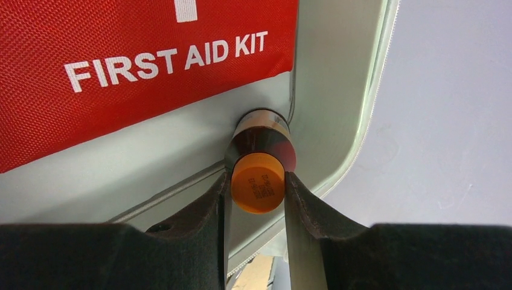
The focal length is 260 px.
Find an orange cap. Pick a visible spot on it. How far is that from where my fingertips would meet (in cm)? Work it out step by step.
Where the fingertips would meet: pixel (258, 176), depth ≈ 15.0 cm
Orange cap: pixel (258, 170), depth ≈ 12.3 cm
Ahead = object depth − fingertip depth = 12.3 − 15.0 = -2.7 cm
Right of the fingertips ≈ 0.1 cm
Down from the fingertips ≈ -0.5 cm
Total distance = √(ahead² + right² + down²) = √((-2.7)² + 0.1² + (-0.5)²) = 2.7 cm
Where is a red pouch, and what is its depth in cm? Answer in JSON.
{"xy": [109, 61], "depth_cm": 11.9}
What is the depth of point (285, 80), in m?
0.235
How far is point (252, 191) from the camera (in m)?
0.127
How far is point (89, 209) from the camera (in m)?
0.162
